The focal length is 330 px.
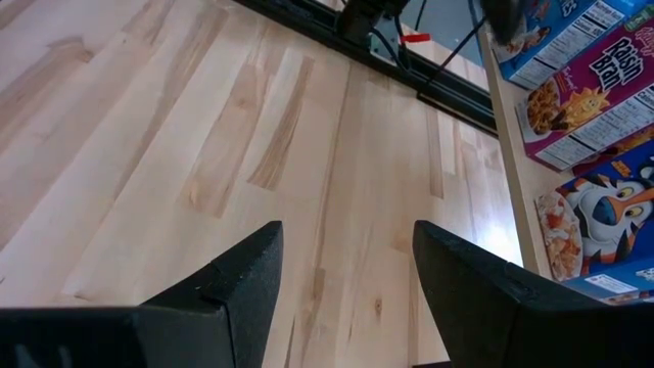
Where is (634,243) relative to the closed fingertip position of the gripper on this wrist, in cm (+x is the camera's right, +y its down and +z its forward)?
(17.3, 1.9, 8.5)

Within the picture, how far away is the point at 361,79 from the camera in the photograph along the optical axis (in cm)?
50.9

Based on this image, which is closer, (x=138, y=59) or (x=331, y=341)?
(x=331, y=341)

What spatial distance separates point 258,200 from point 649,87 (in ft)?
1.067

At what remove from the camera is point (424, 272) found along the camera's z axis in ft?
0.316

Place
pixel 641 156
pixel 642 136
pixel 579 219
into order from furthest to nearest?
1. pixel 642 136
2. pixel 579 219
3. pixel 641 156

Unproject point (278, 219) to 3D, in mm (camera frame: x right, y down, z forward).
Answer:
(-47, 39, 333)

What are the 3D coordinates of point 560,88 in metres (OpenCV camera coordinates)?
(0.215, -0.084, 0.298)

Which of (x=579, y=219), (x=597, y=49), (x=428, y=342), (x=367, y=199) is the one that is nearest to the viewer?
(x=579, y=219)

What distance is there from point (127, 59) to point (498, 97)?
399mm

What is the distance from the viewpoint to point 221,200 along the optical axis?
318mm

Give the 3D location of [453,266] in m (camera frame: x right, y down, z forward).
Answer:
(0.031, 0.021, 0.079)

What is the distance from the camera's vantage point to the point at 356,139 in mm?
438

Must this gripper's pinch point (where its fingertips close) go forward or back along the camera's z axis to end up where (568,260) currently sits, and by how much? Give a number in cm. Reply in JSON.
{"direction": "forward", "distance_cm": 11.7}

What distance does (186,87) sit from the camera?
367 mm

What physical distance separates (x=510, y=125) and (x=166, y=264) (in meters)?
0.340

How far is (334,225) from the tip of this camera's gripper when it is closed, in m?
0.250

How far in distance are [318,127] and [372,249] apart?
166mm

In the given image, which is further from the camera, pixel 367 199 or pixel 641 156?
pixel 367 199

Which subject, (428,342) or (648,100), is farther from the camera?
(428,342)

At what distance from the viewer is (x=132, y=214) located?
0.279 meters

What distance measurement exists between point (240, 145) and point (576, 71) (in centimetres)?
32.8

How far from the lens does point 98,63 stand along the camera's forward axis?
1.102 feet

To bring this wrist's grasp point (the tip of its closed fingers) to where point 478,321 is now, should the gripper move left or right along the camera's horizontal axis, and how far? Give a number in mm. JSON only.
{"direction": "right", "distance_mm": 22}

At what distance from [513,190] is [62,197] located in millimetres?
373

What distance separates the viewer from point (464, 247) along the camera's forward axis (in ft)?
0.272

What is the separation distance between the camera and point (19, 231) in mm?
241
